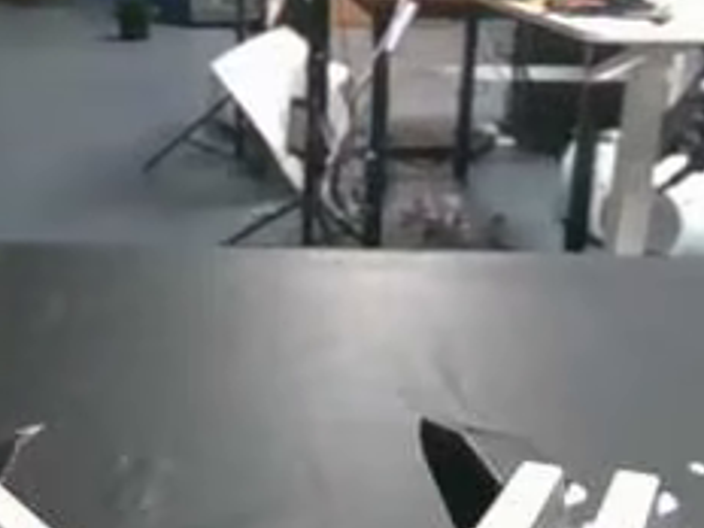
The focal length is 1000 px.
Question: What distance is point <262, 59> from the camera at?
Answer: 10.7 ft.

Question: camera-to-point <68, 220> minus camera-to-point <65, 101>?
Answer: -4.1 ft.

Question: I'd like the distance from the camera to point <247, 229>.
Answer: 8.7 ft.

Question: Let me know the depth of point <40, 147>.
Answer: 11.6 ft.

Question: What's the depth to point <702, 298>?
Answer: 2.0 ft.

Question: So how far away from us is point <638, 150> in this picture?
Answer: 5.5 ft.

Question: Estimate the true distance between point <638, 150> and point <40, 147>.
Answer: 8.1 ft.

